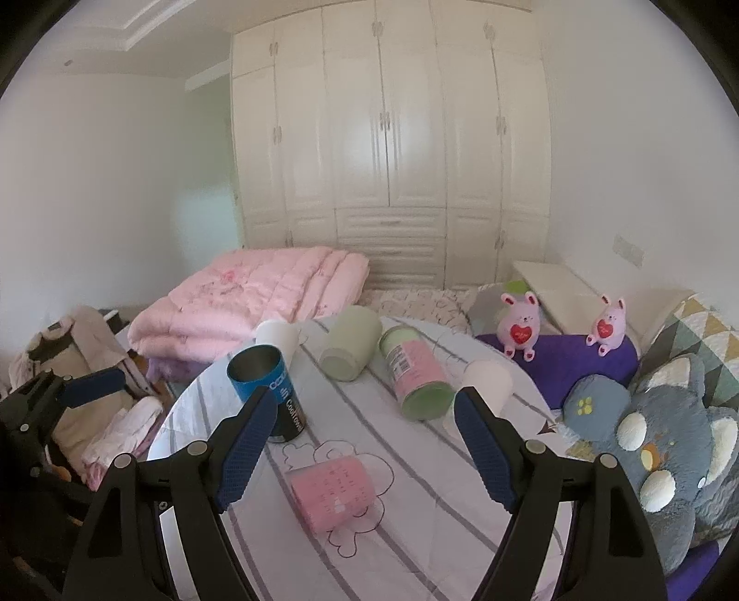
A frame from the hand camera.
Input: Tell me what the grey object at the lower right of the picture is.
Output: It is a grey stuffed animal with white paws.
Input: please estimate depth for the striped cloth at (x=416, y=532)
In inches, please.
Output: 8.2
Input: Give me the depth of the folded pink quilt at (x=250, y=296). In inches, please.
Output: 43.6
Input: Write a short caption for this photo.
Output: A gripper hovers over colorful cylinders in a bedroom.
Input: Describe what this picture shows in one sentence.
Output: A gripper reaches over a striped white surface holding several cylindrical containers, in a bedroom with a pink quilt, stuffed toys and a tall white wardrobe.
Input: Along the viewing direction, how far away is the pink cup at (x=333, y=493) in inches?
Output: 8.2
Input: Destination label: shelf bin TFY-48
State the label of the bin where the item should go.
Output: Shelf bin TFY-48
